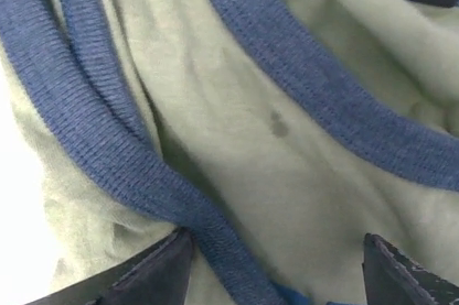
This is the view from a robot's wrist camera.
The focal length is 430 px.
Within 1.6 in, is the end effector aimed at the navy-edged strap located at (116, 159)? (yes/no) no
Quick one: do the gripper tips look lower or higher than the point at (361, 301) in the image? higher
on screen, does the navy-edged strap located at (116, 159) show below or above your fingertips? above
